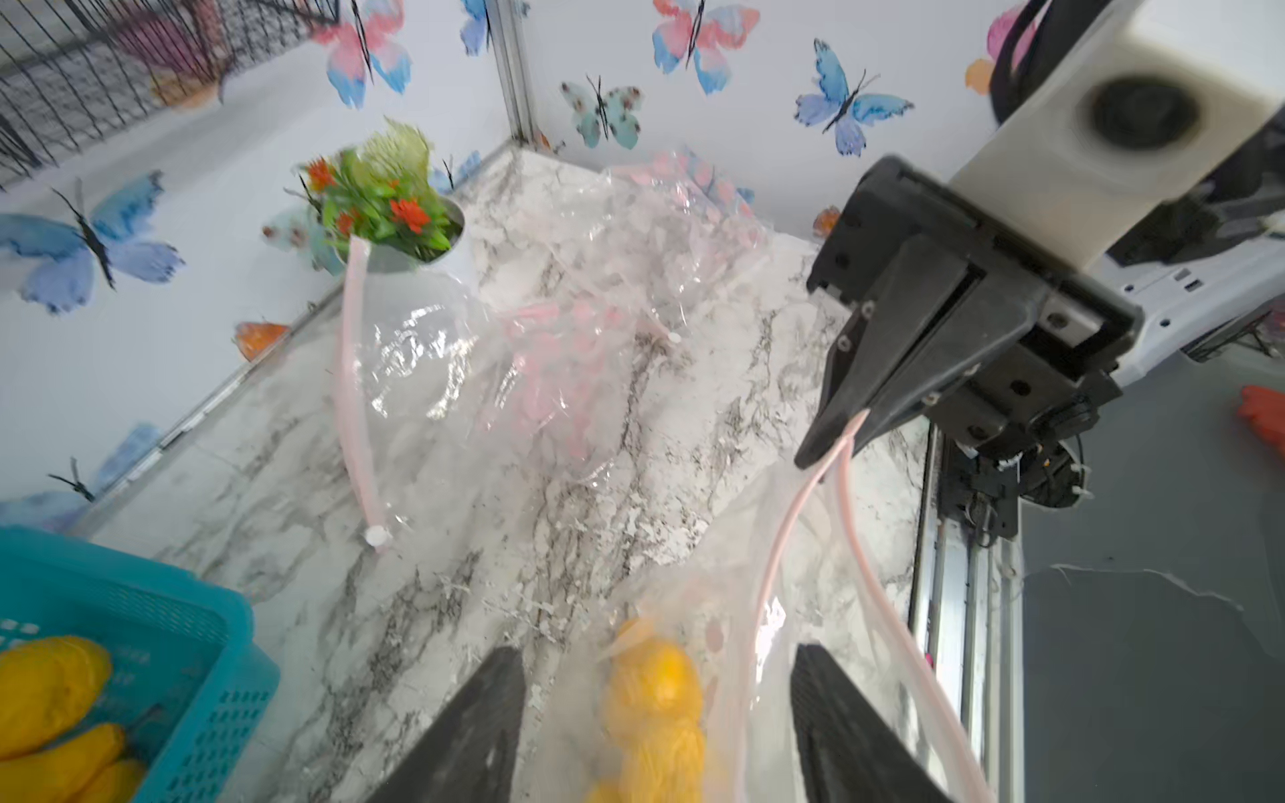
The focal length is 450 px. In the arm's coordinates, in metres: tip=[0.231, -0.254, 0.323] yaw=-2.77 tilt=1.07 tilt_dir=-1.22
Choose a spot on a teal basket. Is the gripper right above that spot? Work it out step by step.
Teal basket: pixel (225, 676)
Where the gripper would land: (636, 721)
Gap right in the image ≈ -0.247 m
Gap up in the image ≈ 0.018 m
Image right, in the arm's axes = (cos(yaw), sin(yaw)) = (cos(-2.77), sin(-2.77)) = (-0.932, -0.363)
Image up, in the arm's axes = (-sin(yaw), cos(yaw)) = (0.363, -0.932)
Move = gap right · image right + gap up · image up = -0.247 · (-0.932, -0.363) + 0.018 · (0.363, -0.932) = (0.237, 0.073) m
Goal = tip + move = (0.231, -0.254) + (0.237, 0.073) = (0.468, -0.181) m
Distance to move = √(0.237² + 0.073²) = 0.248 m
Lined up (within 0.02 m)? 0.248 ≥ 0.02, so no
